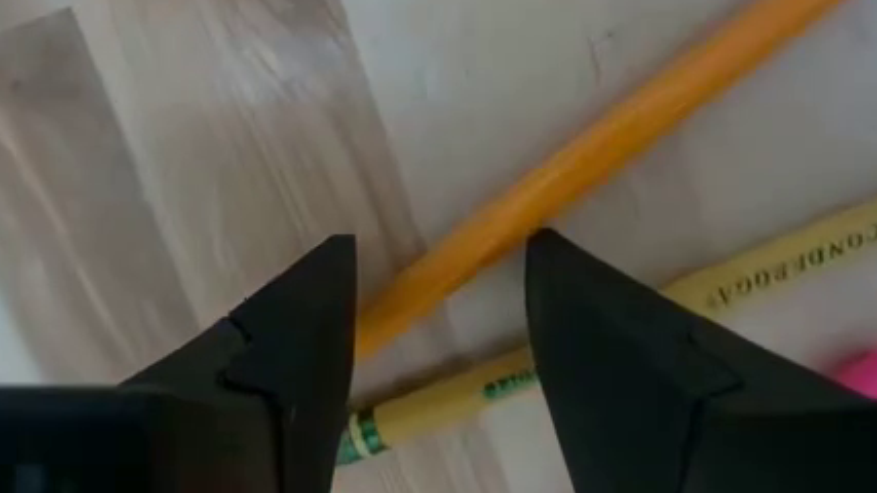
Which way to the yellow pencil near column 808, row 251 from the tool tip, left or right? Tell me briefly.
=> Confirmed: right.
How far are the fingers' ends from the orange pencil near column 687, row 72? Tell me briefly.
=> Approximately 4.8 cm.
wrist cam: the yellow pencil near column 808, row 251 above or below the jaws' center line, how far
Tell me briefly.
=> Roughly 0.6 cm up.
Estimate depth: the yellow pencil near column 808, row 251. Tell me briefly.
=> The camera is 10.1 cm from the yellow pencil near column 808, row 251.
